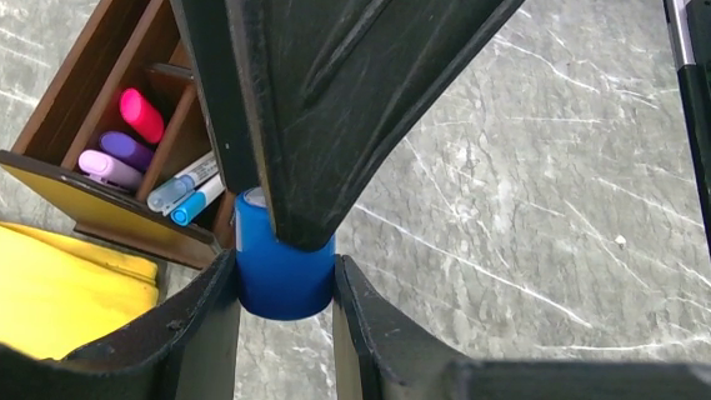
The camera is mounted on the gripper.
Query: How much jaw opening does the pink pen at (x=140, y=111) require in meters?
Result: 0.022 metres
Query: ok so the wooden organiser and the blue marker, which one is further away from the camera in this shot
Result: the wooden organiser
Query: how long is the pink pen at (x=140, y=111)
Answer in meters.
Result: 0.038 metres
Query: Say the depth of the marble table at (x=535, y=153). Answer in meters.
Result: 0.442 metres
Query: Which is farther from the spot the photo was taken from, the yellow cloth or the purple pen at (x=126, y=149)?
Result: the yellow cloth
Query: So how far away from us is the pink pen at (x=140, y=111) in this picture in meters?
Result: 0.322 metres
